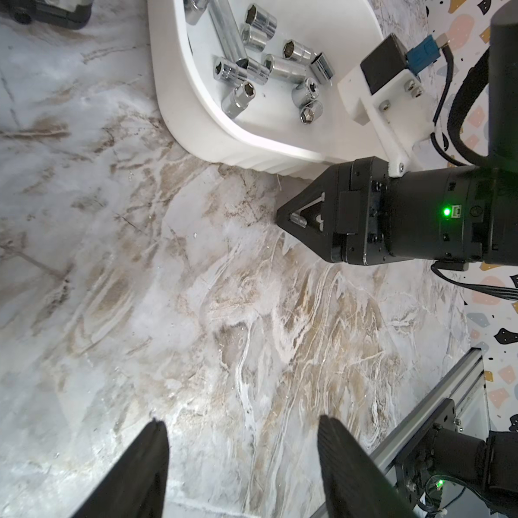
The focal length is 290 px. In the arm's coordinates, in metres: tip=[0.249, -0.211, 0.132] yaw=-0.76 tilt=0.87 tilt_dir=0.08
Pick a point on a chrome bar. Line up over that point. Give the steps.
Chrome bar: pixel (225, 32)
Going straight down, the gripper lands at: (129, 374)
Offset right in the image ≈ 0.057 m
Offset up in the image ≈ 0.251 m
Image right, in the arm's axes = (cos(yaw), sin(yaw)) = (cos(-0.76), sin(-0.76)) = (0.725, -0.689)
Image up, in the arm's axes = (-sin(yaw), cos(yaw)) = (0.689, 0.725)
Move = offset right · image right + offset up · image up = 0.057 · (0.725, -0.689) + 0.251 · (0.689, 0.725) = (0.214, 0.143) m
Target = tip + move = (0.249, -0.211) + (0.214, 0.143) = (0.463, -0.068) m
Distance to move = √(0.214² + 0.143²) = 0.257 m
Lined up before moving (within 0.02 m)? 0.257 ≥ 0.02, so no
